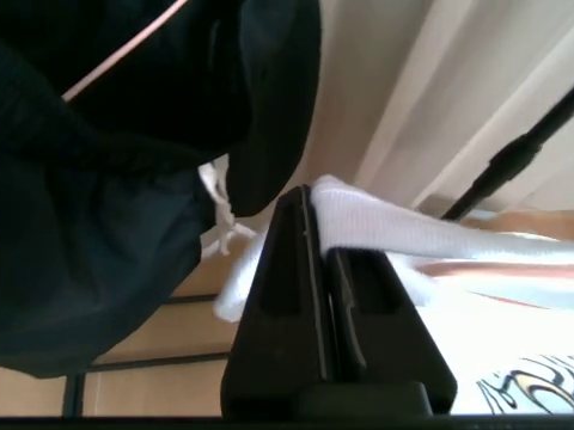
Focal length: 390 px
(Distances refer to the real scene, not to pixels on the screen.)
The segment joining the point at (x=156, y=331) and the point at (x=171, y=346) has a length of 0.06 meters.
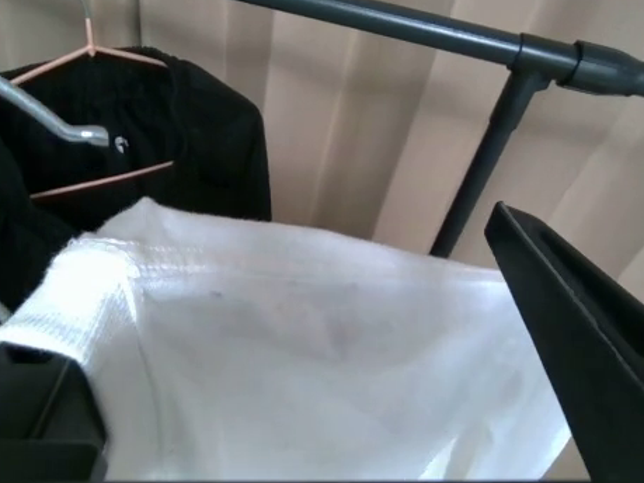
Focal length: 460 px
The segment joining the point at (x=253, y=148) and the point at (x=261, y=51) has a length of 0.13 meters.
